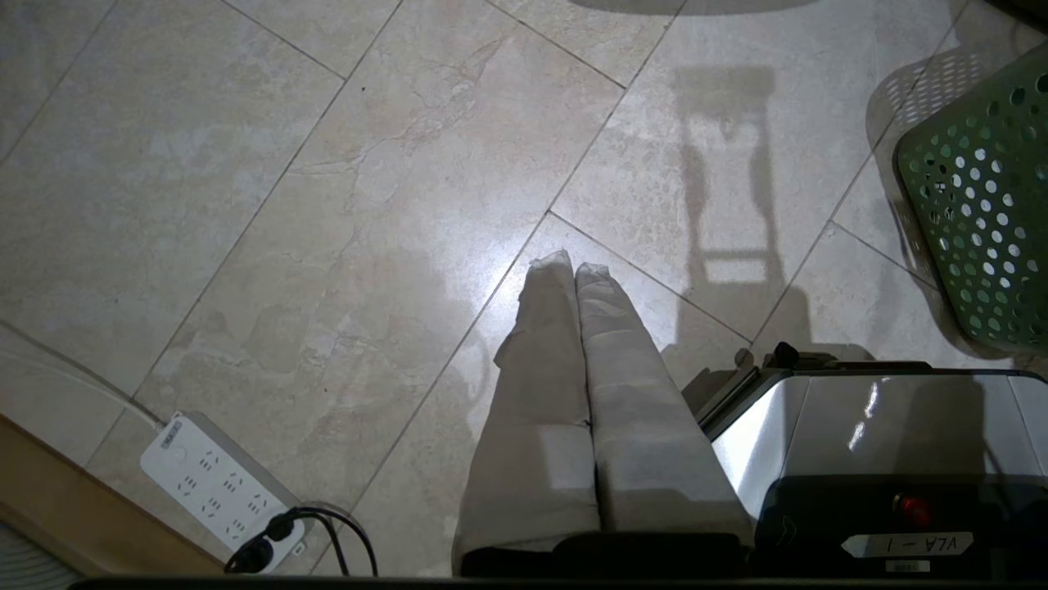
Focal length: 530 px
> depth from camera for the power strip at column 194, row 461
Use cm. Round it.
68 cm
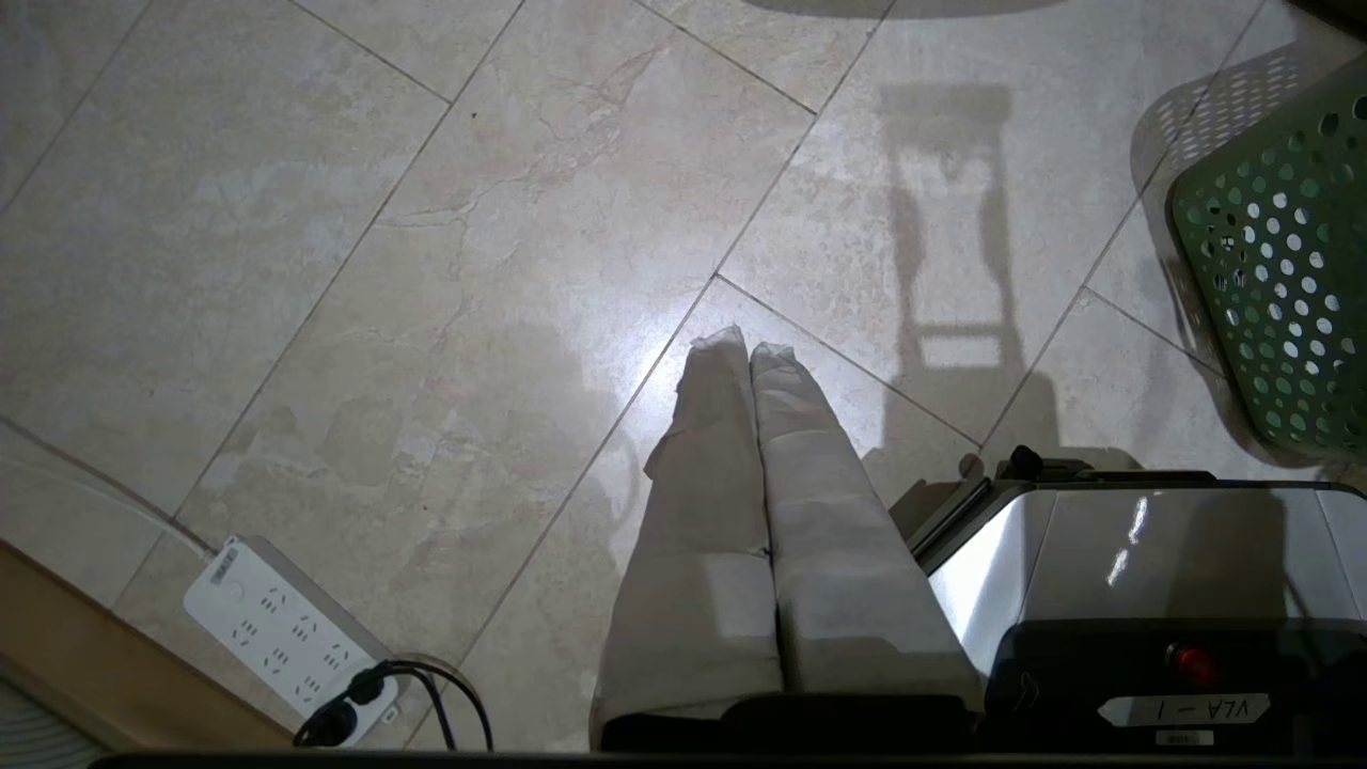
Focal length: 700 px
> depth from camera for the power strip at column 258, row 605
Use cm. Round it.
68 cm
